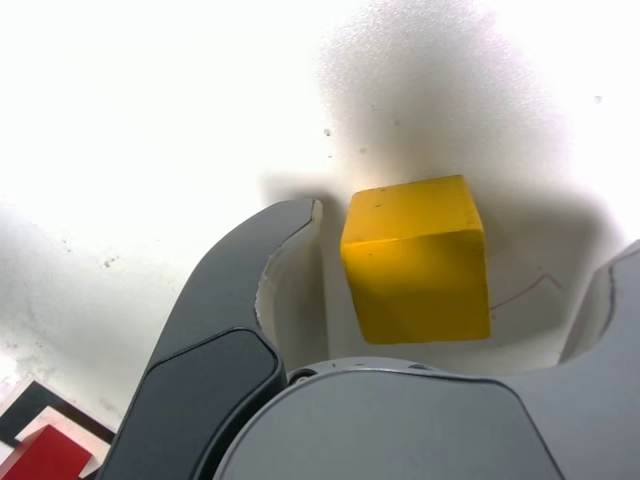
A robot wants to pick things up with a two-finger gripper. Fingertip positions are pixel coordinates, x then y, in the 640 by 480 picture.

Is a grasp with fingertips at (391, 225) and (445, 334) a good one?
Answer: No

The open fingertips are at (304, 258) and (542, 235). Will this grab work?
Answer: Yes

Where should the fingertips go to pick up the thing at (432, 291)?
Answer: [[331, 256], [506, 231]]

